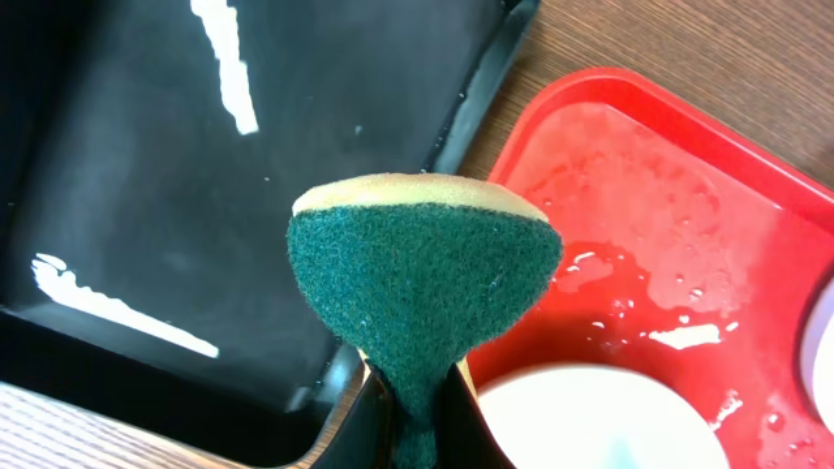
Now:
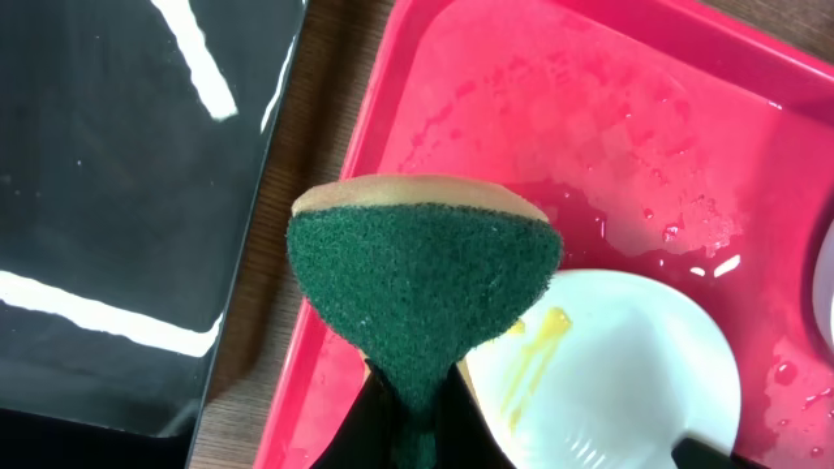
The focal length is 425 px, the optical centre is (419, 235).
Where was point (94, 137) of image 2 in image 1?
[284, 169]
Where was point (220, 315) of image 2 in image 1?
hidden
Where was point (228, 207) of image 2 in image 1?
hidden
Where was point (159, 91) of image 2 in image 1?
[339, 142]
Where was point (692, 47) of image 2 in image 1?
[724, 159]
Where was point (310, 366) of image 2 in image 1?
hidden
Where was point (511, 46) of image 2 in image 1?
[595, 142]
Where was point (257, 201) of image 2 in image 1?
hidden
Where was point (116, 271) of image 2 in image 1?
[274, 271]
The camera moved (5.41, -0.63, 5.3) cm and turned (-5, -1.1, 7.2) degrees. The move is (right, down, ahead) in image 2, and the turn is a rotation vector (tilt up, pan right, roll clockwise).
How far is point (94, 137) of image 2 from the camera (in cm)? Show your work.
Same point in image 1: (284, 169)
Lens distortion: small
With the camera's turn undone = (284, 169) rotated by (5, 1.1, -7.2) degrees = (281, 148)
Disparity in x = 281 - 94 = 187 px
Pixels from centre = 281 - 419 = -138 px
Depth = (focal length * move right - pixels from centre * move ahead) / disparity = (425 * 5.41 - (-138) * 5.3) / 187 = (2299.25 - (-731.4)) / 187 = 3030.65 / 187 = 16.2 cm
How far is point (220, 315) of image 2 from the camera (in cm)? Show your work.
Same point in image 1: hidden, so can't triangulate
Estimated depth ≈ 18.2 cm
